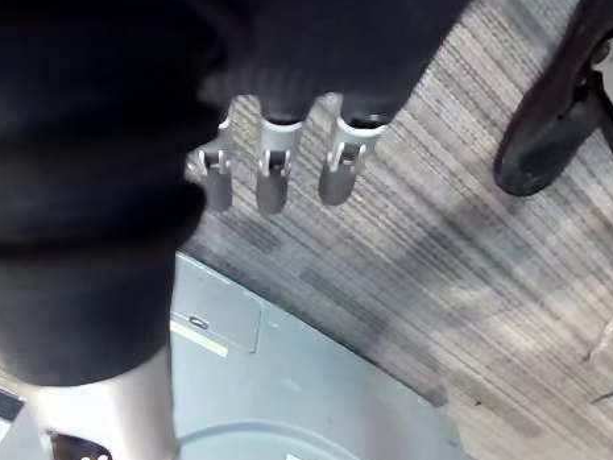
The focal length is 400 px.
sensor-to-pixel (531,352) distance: 24 inches.
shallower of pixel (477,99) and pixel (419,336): Pixel (477,99).
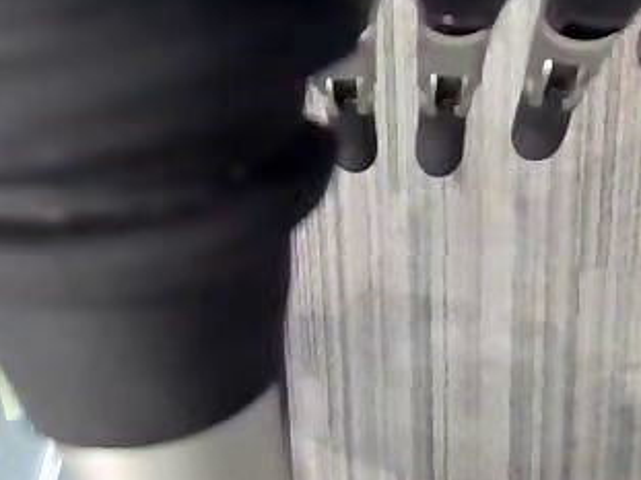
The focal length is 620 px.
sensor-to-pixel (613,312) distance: 22 inches.
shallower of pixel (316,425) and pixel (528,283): Pixel (528,283).
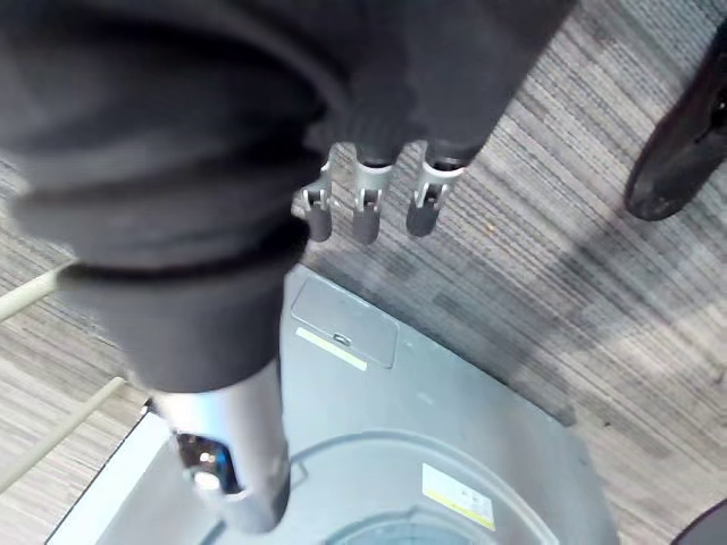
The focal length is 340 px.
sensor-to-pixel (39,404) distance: 36 inches.
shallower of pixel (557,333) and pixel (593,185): Pixel (593,185).
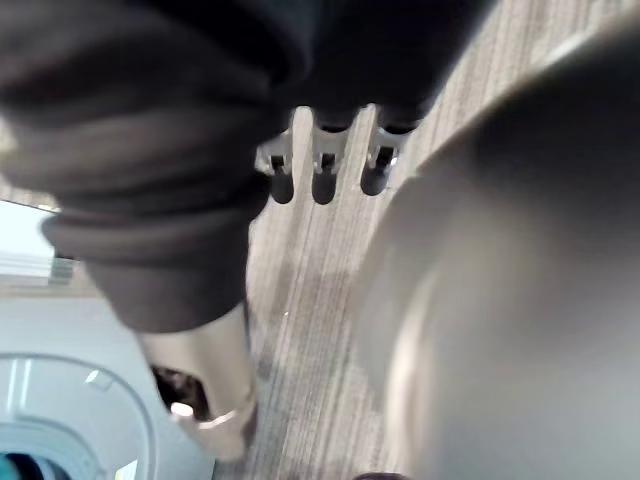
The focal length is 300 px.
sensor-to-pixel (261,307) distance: 24 inches.
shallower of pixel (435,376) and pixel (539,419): Pixel (539,419).
